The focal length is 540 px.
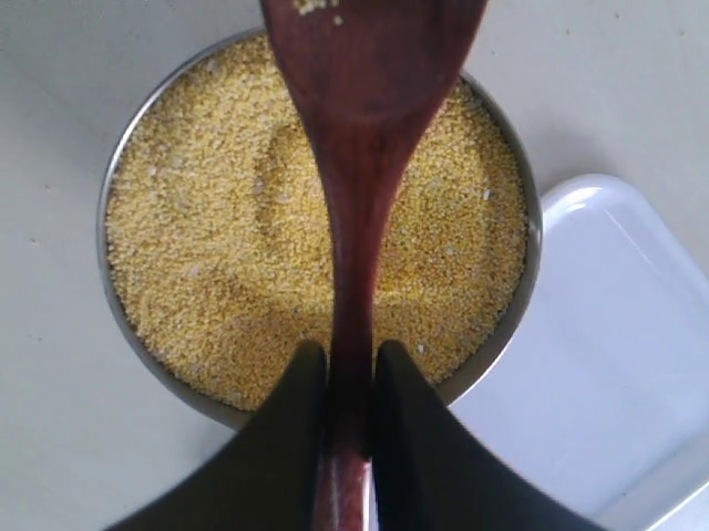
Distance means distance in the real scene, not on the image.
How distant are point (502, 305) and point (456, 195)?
46 mm

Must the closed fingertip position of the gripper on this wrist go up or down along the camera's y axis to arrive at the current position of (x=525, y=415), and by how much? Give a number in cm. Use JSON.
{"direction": "down", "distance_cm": 6.1}

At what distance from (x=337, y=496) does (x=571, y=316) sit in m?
0.213

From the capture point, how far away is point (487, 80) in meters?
0.247

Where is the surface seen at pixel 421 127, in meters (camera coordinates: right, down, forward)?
(0.013, -0.021, 0.099)

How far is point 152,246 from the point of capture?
0.192 m

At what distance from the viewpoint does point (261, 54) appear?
165mm

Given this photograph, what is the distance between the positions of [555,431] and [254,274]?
0.198 metres

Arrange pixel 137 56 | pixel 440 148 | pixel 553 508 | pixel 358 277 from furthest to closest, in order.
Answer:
pixel 137 56 → pixel 440 148 → pixel 358 277 → pixel 553 508

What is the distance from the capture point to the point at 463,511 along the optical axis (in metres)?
0.063

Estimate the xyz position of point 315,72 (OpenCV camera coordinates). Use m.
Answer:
(-0.006, -0.029, 0.095)

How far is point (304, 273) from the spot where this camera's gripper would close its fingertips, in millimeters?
87

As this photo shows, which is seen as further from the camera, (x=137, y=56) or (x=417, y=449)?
(x=137, y=56)

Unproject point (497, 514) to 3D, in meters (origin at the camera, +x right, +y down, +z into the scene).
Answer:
(0.017, 0.031, 0.063)

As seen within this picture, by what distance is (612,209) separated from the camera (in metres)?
0.268

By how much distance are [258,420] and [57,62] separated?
0.204 metres

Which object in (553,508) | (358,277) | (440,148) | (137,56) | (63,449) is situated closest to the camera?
(553,508)

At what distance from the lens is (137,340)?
194 millimetres

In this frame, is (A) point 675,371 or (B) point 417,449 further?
(A) point 675,371

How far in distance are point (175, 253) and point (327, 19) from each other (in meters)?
0.124

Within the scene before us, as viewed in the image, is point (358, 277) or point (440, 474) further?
point (358, 277)

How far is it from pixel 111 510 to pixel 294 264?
7.31 inches

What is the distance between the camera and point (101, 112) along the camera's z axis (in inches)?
9.17

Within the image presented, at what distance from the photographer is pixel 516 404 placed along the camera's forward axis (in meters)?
0.292

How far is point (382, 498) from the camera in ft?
0.336

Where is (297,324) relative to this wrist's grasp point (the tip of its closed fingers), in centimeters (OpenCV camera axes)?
(-2.0, 0.0, 9.1)

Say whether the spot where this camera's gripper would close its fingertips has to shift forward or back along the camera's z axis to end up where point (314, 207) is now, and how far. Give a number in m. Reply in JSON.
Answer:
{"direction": "forward", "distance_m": 0.075}
